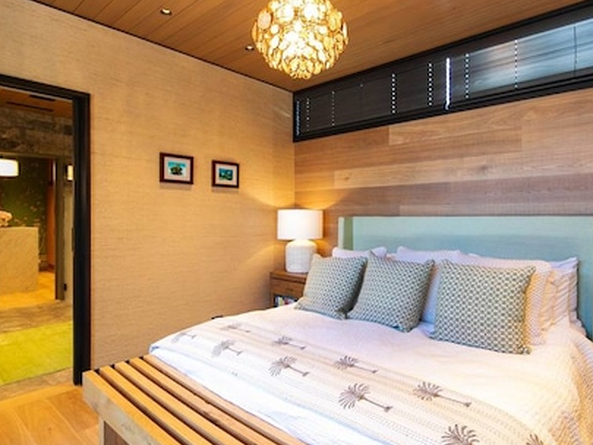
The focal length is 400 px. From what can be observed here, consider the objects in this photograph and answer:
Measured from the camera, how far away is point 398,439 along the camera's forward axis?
116cm

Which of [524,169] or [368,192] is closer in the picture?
[524,169]

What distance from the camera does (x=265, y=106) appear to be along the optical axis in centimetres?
412

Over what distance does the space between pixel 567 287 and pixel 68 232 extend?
5.91 m

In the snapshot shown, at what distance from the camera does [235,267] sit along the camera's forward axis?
3841 millimetres

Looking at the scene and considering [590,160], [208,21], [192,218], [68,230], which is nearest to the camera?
[590,160]

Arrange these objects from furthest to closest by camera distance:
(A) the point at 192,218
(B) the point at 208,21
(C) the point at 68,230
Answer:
(C) the point at 68,230
(A) the point at 192,218
(B) the point at 208,21

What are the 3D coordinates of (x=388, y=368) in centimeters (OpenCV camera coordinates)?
(39, 62, 167)

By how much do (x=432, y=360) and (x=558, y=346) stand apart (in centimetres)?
73

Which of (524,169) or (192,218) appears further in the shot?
(192,218)

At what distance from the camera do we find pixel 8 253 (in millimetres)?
6321

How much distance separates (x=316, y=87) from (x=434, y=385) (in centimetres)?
332

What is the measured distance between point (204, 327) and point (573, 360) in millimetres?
1893

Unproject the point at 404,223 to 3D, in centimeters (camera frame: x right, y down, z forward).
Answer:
(90, 1, 327)

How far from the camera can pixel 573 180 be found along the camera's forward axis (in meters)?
2.55

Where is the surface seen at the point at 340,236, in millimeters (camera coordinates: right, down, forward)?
(421, 132, 3760)

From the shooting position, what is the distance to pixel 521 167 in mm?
2777

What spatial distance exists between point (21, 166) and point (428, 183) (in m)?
7.03

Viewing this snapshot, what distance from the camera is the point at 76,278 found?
3.00 metres

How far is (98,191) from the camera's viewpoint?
3034 millimetres

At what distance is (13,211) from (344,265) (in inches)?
264

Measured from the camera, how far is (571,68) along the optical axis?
2.52 meters
